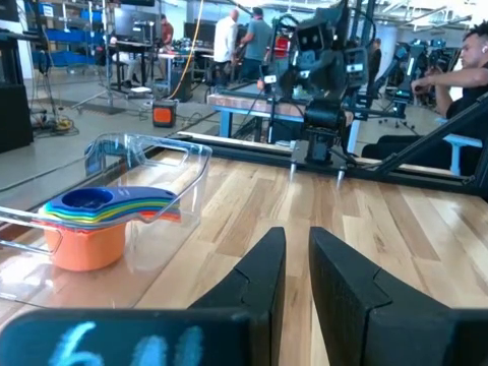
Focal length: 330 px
What's the along-axis gap between the gripper tips and the basket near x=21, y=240? [cm] Digits only.
25.3
Do I correct left or right to get aligned with the basket?
left
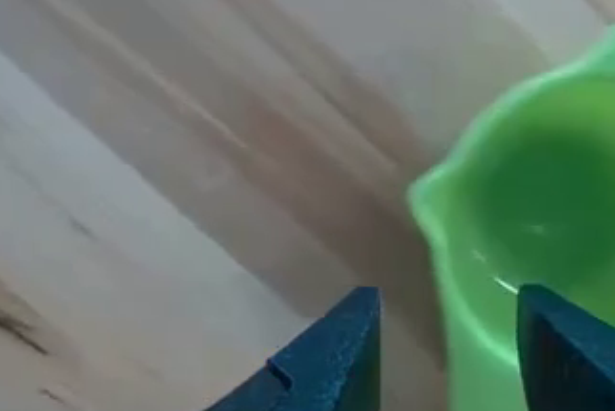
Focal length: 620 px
What's the along-axis gap between the gripper tips and the green cup? [cm] Digits only.
4.4
Do I correct left or right to get aligned with the green cup?
right
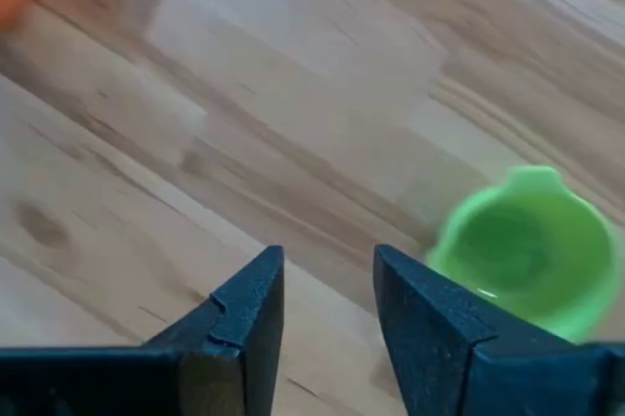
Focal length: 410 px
What's the along-axis gap between the gripper tips and the green cup? [cm] Digits only.
7.0
Do I correct left or right to get aligned with the green cup?
right
